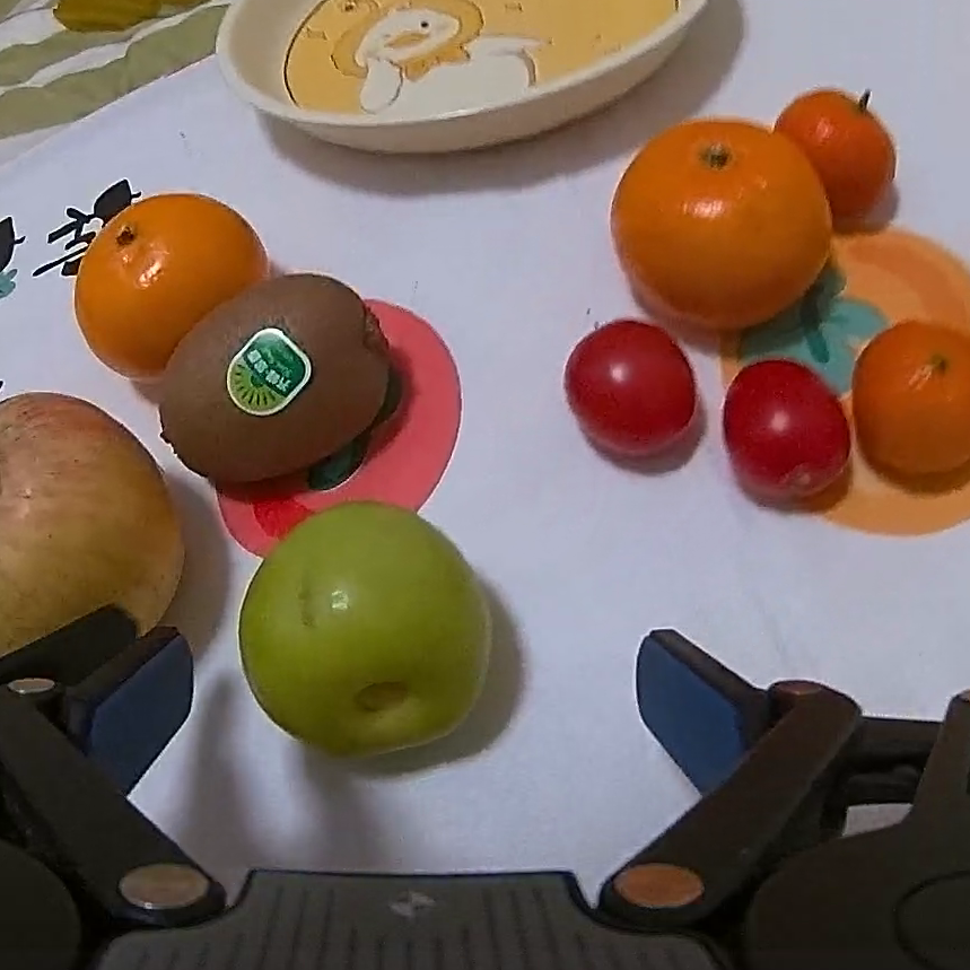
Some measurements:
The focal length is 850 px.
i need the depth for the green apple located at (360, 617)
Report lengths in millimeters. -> Somewhere near 162 millimeters.
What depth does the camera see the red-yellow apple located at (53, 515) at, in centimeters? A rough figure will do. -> The camera is 18 centimeters from the red-yellow apple located at (53, 515).
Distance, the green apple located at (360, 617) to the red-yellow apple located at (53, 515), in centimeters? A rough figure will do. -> I'd say 8 centimeters.
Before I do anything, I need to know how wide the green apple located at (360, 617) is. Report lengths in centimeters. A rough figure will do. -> My estimate is 5 centimeters.
